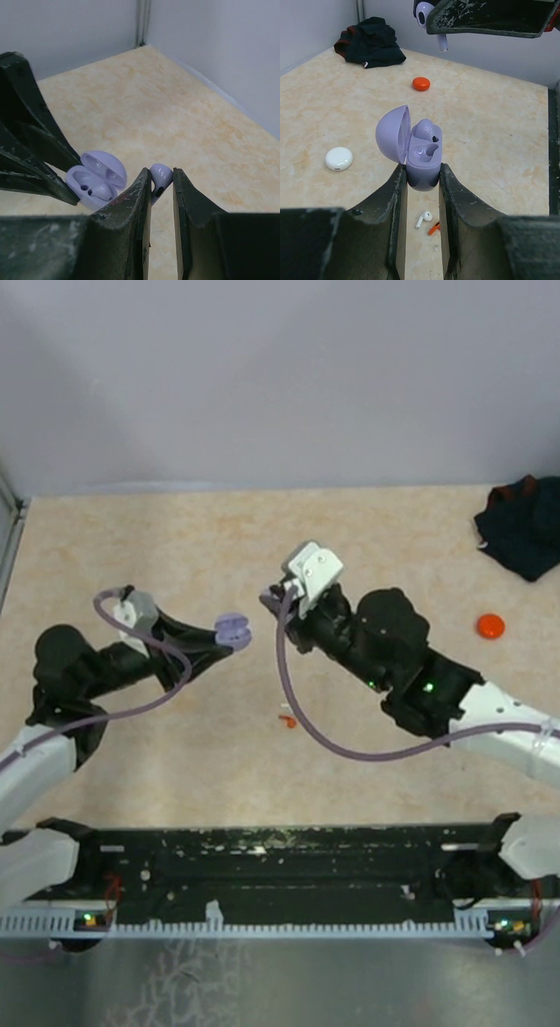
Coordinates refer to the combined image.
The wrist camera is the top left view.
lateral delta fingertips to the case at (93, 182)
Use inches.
left: 2.4 inches
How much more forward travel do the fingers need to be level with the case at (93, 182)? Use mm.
~17 millimeters
